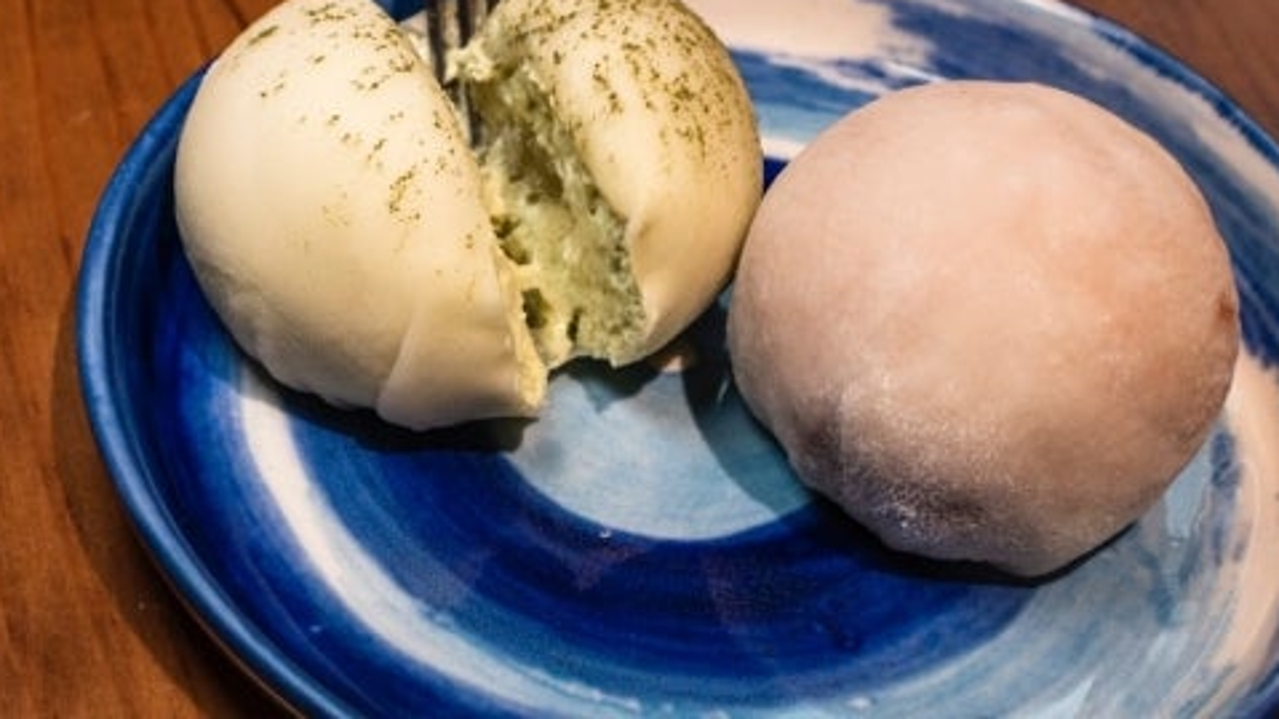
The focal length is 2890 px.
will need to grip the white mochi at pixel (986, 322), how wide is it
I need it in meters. It's about 0.062 m across.
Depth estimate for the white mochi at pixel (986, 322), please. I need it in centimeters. That's 35.3 cm.
